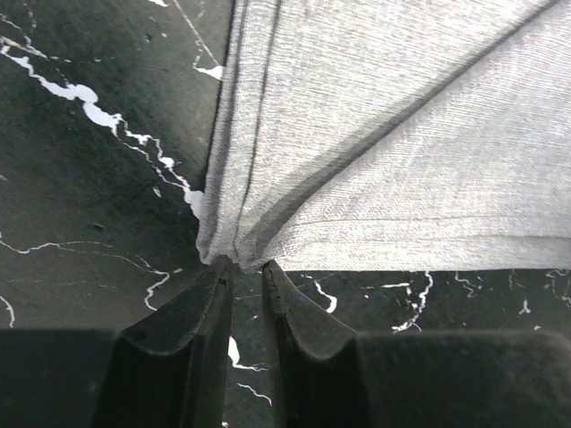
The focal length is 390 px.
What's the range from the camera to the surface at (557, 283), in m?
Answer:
about 0.282 m
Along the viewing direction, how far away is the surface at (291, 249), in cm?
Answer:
about 15.1 cm
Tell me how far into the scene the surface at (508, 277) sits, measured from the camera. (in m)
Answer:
about 0.256 m
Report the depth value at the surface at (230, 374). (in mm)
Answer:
about 198 mm
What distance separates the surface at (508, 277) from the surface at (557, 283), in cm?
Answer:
about 5.5 cm
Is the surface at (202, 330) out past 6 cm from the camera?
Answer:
yes
